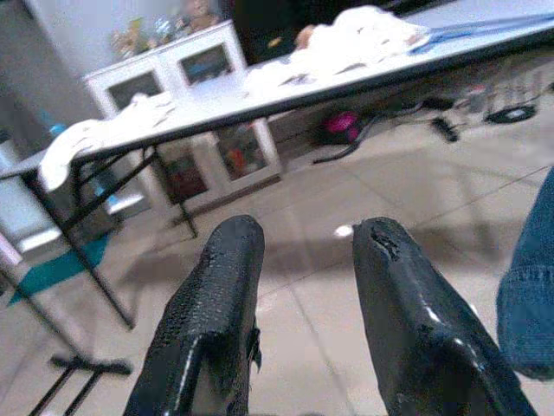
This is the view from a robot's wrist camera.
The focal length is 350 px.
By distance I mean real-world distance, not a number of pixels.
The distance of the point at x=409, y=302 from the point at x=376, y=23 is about 88.3 cm.
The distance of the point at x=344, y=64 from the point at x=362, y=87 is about 11.9 cm.
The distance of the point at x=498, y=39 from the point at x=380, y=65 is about 18.4 cm.
